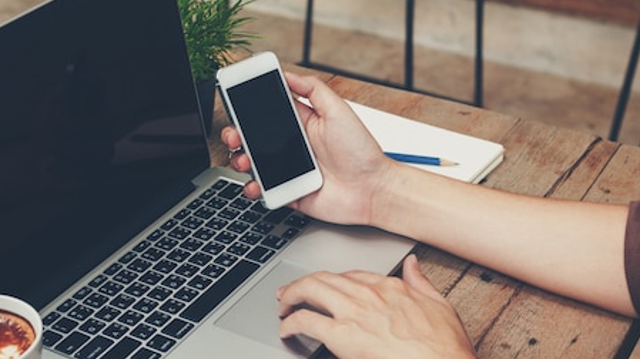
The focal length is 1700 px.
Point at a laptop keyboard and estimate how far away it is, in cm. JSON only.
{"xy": [168, 282], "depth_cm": 129.5}
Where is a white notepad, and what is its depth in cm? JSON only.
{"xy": [432, 144], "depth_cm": 149.8}
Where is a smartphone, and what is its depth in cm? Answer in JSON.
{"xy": [270, 128], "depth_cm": 139.2}
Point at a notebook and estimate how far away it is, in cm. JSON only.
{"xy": [121, 208], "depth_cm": 135.5}
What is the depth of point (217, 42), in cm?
149.7
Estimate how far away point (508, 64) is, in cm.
289.7
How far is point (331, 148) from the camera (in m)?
1.410
